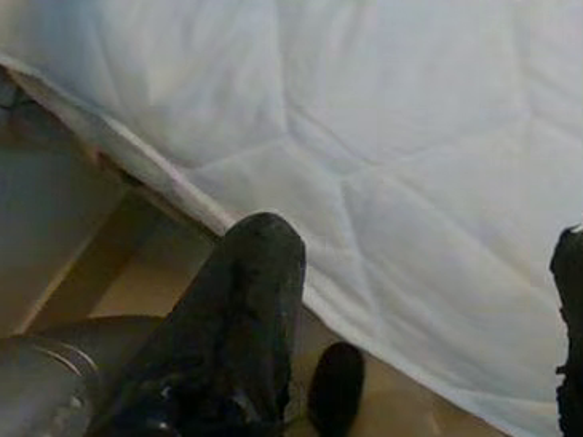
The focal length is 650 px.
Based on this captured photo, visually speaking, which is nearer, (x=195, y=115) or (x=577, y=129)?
(x=577, y=129)

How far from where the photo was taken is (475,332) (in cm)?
25.9

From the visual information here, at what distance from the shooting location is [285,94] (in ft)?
0.982

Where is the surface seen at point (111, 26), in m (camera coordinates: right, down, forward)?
(-0.100, -0.108, 0.370)

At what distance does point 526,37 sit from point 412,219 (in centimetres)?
8.6

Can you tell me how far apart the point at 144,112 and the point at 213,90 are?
2.25 inches

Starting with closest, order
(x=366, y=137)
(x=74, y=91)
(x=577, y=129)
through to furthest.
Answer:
(x=577, y=129) → (x=366, y=137) → (x=74, y=91)

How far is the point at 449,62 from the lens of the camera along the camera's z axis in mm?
256

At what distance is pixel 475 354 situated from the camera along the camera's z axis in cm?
26.3

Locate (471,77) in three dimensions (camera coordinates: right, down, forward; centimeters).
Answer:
(7.2, -5.7, 25.0)

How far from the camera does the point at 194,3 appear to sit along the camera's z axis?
0.334m

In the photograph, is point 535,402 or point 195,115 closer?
point 535,402

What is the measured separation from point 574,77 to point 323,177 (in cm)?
11.5

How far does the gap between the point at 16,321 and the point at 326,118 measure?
0.773 m

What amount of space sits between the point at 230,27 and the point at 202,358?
0.274 metres

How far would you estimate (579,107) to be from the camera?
227mm

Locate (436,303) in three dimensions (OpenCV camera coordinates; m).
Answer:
(0.060, 0.036, 0.265)

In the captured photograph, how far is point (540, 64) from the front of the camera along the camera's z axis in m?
0.237

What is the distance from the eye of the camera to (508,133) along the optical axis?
240 mm

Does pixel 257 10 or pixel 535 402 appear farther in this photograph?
pixel 257 10

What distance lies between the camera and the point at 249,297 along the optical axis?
0.258ft

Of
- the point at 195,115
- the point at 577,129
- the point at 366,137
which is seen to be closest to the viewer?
the point at 577,129
